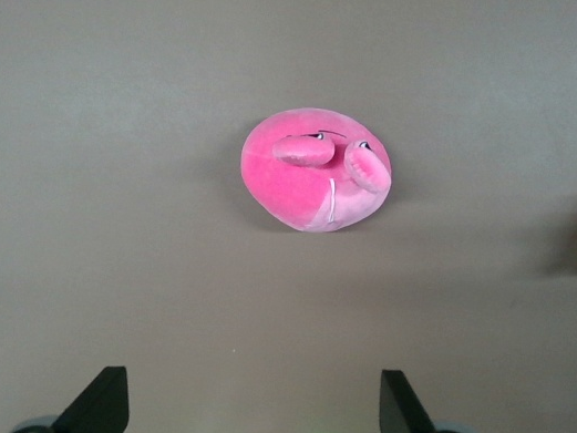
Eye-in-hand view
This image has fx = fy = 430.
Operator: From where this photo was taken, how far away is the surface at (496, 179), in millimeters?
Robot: The depth is 601 millimeters.
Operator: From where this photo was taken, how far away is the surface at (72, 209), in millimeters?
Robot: The depth is 611 millimeters.
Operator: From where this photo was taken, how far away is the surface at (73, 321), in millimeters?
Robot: The depth is 633 millimeters.
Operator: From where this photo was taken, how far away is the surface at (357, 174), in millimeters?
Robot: The depth is 434 millimeters.
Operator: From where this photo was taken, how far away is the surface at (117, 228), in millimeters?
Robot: The depth is 614 millimeters.
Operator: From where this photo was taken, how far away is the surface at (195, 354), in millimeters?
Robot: The depth is 638 millimeters.
